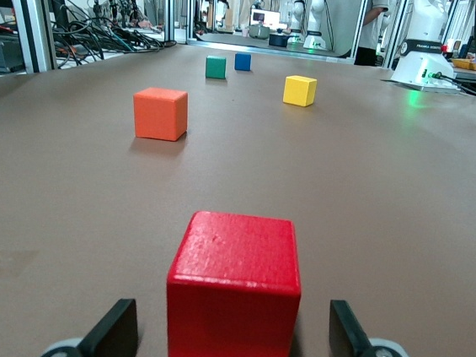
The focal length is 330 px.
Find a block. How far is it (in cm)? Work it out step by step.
Location: (233, 281)
Edges: (167, 286), (299, 300)
Span in pixels = √((299 − 167)² + (300 − 286)²) = 133 px
Real span ≈ 4.9 cm
Depth = focal length × real span / span in pixels = 330 × 4.9 / 133 = 12.2 cm
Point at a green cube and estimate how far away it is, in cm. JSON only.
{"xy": [215, 68], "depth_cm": 82.2}
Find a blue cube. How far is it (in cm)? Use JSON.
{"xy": [243, 58], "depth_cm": 102.4}
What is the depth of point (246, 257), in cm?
13.2
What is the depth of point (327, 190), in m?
0.305
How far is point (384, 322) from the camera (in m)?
0.168
